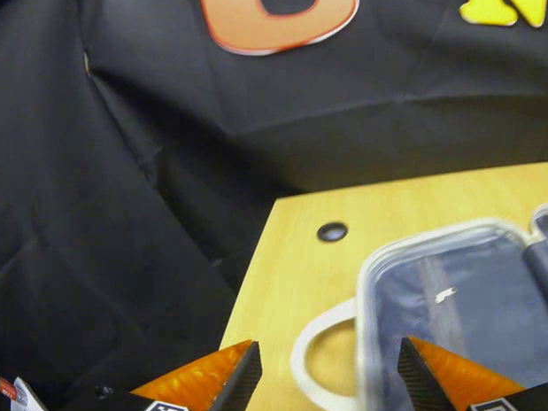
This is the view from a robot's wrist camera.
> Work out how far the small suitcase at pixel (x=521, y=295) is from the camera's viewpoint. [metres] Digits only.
0.175
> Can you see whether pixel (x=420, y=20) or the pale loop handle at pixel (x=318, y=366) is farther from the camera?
pixel (x=420, y=20)
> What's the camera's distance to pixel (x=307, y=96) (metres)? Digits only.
0.432
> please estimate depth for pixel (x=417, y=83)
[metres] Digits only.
0.363
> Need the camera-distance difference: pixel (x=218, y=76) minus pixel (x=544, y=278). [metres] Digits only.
0.281
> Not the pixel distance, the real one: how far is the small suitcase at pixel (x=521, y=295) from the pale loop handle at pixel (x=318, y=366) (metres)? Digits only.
0.219
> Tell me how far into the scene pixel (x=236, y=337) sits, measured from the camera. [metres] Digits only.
0.293
